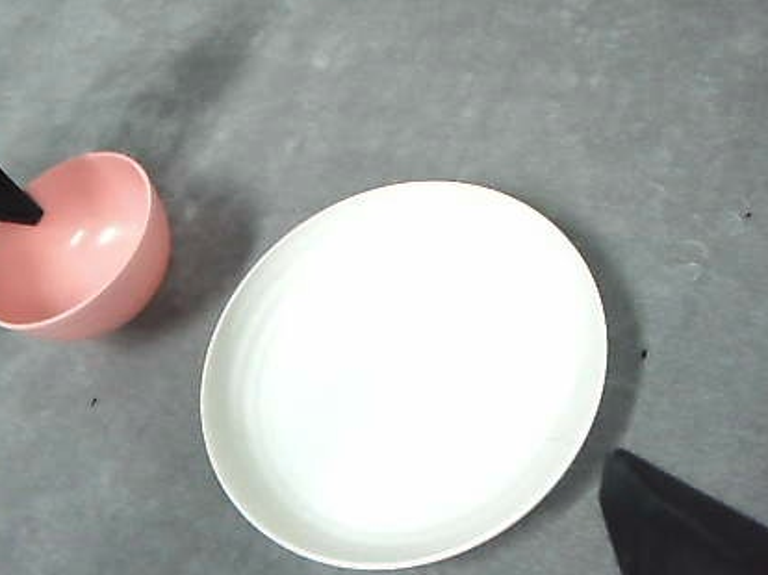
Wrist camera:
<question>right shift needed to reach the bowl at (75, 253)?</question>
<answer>No</answer>
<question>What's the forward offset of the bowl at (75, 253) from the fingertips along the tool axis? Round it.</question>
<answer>41 cm more.</answer>
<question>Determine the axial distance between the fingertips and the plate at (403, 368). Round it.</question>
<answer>27 cm.</answer>
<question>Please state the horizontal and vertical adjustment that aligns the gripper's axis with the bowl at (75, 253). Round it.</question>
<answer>It's 14 cm left and 11 cm down in the gripper's frame.</answer>
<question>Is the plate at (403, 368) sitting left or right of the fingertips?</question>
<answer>Right, that's it.</answer>
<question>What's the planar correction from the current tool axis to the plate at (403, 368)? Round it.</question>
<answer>Go 5 cm right and 12 cm down.</answer>
